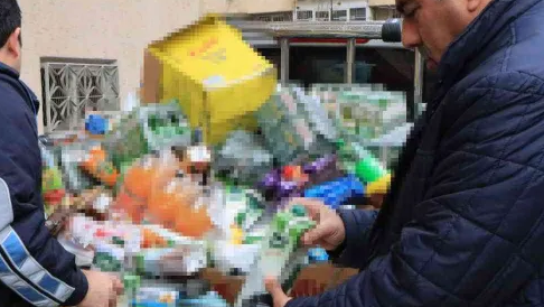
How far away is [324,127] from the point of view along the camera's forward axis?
2.57 meters

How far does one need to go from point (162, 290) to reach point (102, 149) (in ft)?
2.55

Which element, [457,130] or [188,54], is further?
[188,54]

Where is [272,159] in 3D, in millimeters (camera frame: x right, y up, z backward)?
(1, -22, -2425)

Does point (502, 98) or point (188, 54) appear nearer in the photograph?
point (502, 98)

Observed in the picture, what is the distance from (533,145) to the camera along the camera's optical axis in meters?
1.13

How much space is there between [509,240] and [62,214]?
1.60 m

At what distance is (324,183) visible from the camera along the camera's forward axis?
94.9 inches

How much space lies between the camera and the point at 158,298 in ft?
6.50

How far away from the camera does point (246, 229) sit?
2107mm

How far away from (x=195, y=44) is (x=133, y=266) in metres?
0.89

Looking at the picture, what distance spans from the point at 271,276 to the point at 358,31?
572 centimetres

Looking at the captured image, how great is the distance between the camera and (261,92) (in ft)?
7.80

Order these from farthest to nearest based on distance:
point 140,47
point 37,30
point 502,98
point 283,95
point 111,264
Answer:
point 140,47 > point 37,30 > point 283,95 > point 111,264 > point 502,98

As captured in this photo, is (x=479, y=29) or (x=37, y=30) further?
(x=37, y=30)

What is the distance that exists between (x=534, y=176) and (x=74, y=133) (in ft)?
6.93

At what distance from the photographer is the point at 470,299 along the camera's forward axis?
46.6 inches

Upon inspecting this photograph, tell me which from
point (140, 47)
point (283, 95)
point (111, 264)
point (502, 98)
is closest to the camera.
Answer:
point (502, 98)

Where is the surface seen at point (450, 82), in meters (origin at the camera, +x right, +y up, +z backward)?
(0.35, 0.14, -1.32)

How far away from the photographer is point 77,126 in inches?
121

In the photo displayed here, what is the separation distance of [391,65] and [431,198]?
21.2 feet

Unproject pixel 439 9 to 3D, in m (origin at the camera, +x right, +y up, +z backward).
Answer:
(0.33, 0.29, -1.33)

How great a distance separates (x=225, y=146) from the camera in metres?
2.38
